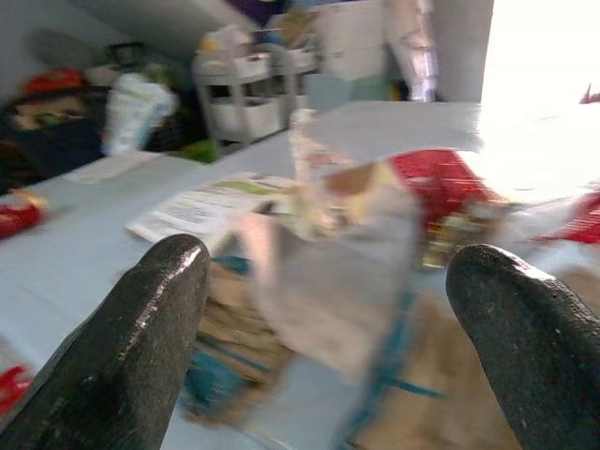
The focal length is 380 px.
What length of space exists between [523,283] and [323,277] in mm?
154

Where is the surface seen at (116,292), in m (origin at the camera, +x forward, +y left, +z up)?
(0.072, 0.035, -0.013)

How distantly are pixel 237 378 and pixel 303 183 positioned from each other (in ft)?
0.518

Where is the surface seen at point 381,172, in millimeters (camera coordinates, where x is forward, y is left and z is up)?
(349, -73, 46)

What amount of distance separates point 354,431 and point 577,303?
0.122 metres

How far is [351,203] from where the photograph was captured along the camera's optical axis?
0.331 meters

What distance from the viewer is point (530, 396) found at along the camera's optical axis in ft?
0.229

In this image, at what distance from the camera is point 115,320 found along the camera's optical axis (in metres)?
0.064

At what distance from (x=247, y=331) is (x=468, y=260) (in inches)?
5.79

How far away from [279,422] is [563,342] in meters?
0.151

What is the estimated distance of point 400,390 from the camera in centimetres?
16.7

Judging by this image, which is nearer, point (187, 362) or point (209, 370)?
point (187, 362)

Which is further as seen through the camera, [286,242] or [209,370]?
[286,242]

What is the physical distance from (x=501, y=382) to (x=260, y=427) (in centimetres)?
13.4

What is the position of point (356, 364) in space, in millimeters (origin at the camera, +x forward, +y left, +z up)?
(174, -25, -65)

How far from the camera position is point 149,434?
6.5 cm

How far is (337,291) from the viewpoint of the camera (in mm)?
218

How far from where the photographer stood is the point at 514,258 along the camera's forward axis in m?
0.088

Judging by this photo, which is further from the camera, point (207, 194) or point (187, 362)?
point (207, 194)

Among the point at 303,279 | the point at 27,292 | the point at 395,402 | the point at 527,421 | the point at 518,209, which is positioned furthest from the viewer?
the point at 518,209

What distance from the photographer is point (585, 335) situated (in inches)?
2.42

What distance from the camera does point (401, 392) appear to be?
166 mm

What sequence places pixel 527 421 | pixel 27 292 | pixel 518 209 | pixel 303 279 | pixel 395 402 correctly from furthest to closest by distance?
pixel 518 209
pixel 27 292
pixel 303 279
pixel 395 402
pixel 527 421
